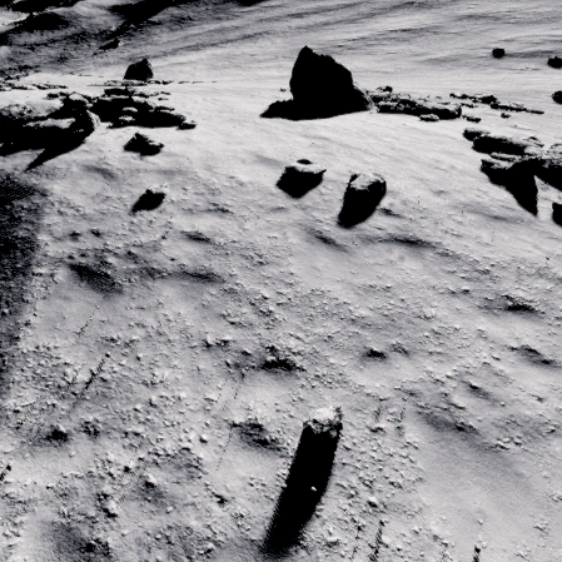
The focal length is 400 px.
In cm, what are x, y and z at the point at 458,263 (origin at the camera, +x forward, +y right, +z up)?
(763, 334, 36)

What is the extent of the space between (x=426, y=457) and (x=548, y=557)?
130 centimetres

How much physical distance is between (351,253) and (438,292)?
1.68 meters

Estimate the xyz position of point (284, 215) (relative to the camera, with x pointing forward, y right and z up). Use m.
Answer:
(8.49, 0.07, 1.42)

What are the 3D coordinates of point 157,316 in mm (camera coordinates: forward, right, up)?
(6213, -1926, -518)

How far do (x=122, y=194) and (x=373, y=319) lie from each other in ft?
20.1

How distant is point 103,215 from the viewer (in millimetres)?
8098

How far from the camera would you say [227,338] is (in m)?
5.96

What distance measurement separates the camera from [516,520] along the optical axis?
14.3ft

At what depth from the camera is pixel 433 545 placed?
13.6 ft

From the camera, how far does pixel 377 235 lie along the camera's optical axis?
8.12 m

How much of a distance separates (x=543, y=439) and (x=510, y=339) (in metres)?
1.62

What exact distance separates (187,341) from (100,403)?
1.36 metres

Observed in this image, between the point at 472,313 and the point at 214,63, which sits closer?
the point at 472,313

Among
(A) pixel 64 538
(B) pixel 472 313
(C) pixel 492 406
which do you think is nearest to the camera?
(A) pixel 64 538

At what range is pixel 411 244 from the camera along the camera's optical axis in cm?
798

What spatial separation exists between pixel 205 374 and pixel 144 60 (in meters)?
36.6

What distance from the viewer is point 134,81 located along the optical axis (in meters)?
28.6

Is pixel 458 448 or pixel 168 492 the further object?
pixel 458 448

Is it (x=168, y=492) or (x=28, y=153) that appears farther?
(x=28, y=153)

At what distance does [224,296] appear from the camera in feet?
21.6

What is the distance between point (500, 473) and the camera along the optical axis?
4.69m

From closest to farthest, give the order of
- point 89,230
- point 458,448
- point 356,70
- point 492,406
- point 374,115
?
point 458,448 < point 492,406 < point 89,230 < point 374,115 < point 356,70
